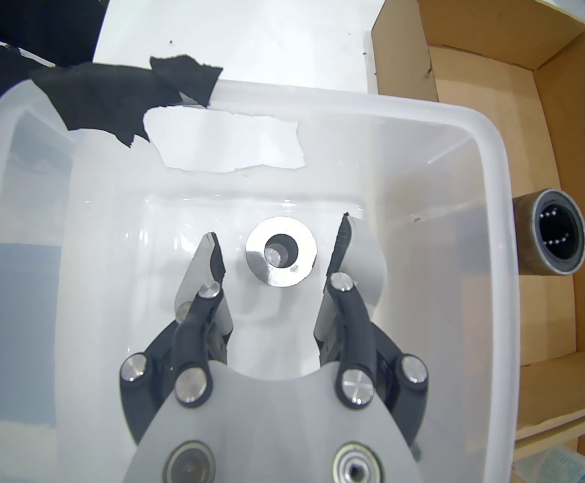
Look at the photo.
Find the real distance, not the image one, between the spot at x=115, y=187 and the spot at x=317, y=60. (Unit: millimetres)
200 mm
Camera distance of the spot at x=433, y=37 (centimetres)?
19.1 cm
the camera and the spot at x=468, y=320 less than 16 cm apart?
Yep
